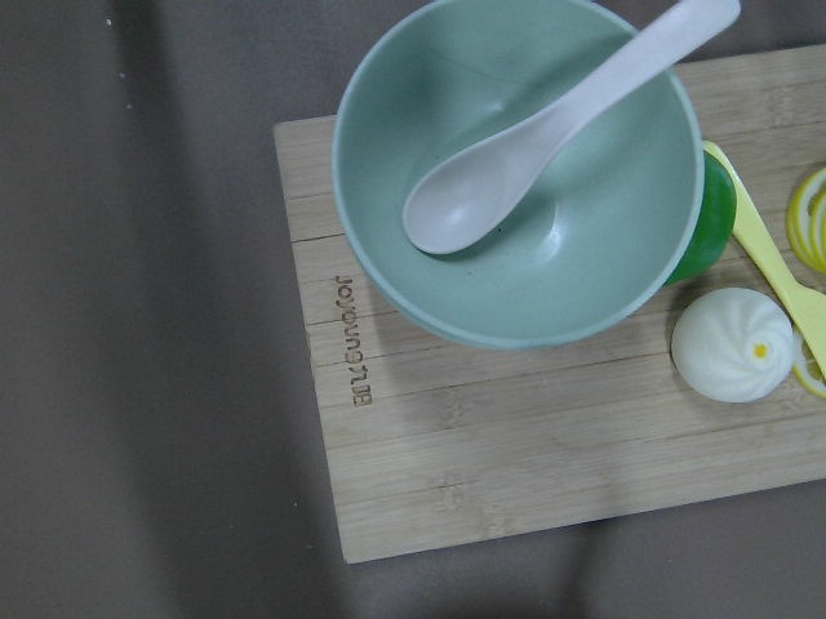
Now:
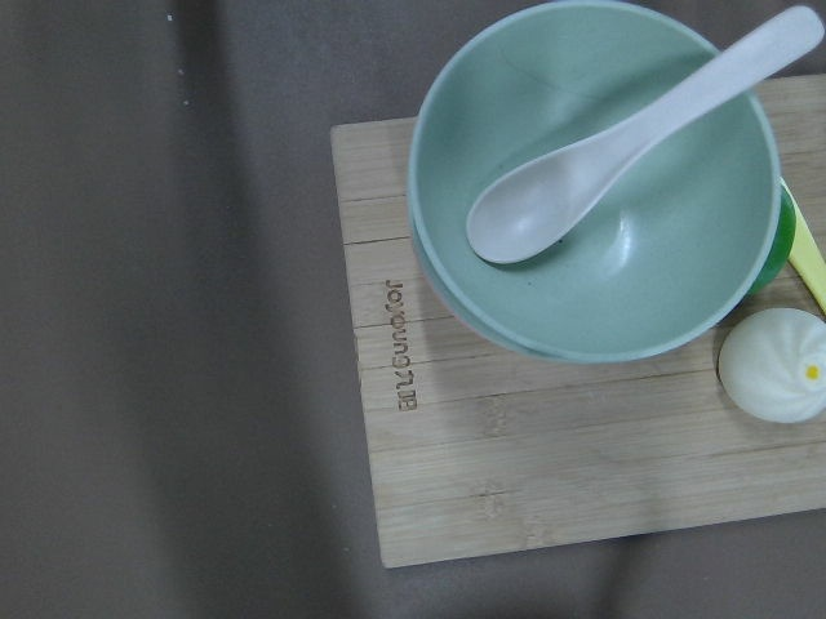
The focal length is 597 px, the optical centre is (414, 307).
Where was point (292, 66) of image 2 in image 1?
[234, 65]
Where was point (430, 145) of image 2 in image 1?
[354, 137]
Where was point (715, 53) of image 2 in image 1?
[634, 33]
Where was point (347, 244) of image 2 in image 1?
[295, 242]
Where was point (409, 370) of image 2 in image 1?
[363, 365]
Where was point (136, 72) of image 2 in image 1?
[77, 78]
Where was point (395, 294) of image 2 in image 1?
[345, 290]
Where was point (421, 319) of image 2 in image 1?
[372, 313]
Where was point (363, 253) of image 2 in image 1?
[311, 250]
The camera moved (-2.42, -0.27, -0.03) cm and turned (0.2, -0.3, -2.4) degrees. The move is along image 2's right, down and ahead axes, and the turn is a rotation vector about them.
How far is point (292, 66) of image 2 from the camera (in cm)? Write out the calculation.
Match in image 1: (234, 65)
Lens distortion: small
Corrected for the turn = (234, 65) rotated by (-0.2, 0.3, 2.4) degrees = (248, 61)
Parallax in x = 248 - 292 = -44 px
Pixels from centre = 248 - 414 = -166 px
Depth = (focal length * move right - pixels from centre * move ahead) / parallax = (597 * (-2.42) - (-166) * (-0.03)) / (-44) = (-1444.74 - 4.98) / (-44) = -1449.72 / (-44) = 32.9 cm
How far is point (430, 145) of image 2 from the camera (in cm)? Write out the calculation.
Match in image 1: (354, 137)
Lens distortion: small
Corrected for the turn = (354, 137) rotated by (-0.2, 0.3, 2.4) degrees = (364, 137)
Parallax in x = 364 - 430 = -66 px
Pixels from centre = 364 - 414 = -50 px
Depth = (focal length * move right - pixels from centre * move ahead) / parallax = (597 * (-2.42) - (-50) * (-0.03)) / (-66) = (-1444.74 - 1.5) / (-66) = -1446.24 / (-66) = 21.9 cm
